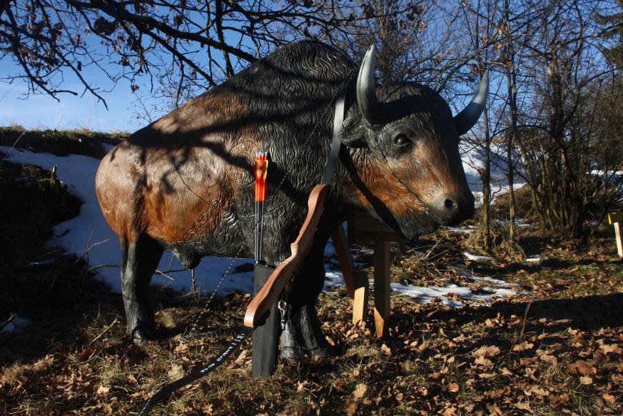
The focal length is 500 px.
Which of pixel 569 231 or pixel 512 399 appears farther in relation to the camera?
pixel 569 231

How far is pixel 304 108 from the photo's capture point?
3196 mm

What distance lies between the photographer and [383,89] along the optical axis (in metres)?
3.20

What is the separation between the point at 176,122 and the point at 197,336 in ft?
5.69

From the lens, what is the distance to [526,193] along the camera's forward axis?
11.3 metres

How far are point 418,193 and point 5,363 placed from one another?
3.15 m

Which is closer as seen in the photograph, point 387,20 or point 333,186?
point 333,186

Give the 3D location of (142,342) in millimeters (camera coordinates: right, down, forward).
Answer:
(-1305, 1041, 3820)

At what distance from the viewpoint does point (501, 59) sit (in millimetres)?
8138

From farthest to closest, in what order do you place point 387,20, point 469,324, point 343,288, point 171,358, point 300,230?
point 387,20, point 343,288, point 469,324, point 171,358, point 300,230

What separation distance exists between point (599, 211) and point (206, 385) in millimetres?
8738

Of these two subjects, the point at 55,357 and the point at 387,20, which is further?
the point at 387,20

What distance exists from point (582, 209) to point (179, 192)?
319 inches

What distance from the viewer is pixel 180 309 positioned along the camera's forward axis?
478 cm

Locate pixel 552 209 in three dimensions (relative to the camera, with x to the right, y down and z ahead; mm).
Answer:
(4411, 19, 9299)

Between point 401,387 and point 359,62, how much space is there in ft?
20.1

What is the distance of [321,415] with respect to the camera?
282 cm

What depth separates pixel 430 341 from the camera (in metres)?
4.05

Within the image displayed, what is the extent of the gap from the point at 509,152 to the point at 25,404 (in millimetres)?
8230

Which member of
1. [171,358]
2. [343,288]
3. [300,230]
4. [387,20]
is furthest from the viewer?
[387,20]

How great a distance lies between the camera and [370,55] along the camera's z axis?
2673mm

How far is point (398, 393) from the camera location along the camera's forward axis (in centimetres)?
310

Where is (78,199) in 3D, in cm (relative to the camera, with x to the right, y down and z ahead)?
(-312, -11, 658)
